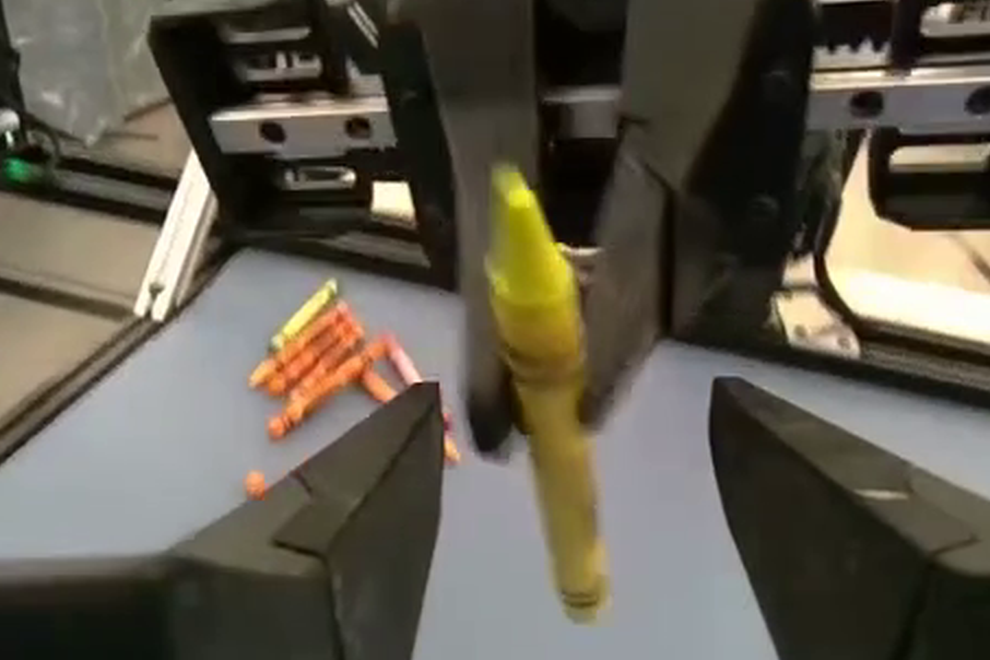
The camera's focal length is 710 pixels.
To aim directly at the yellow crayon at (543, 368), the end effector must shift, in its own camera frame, up.
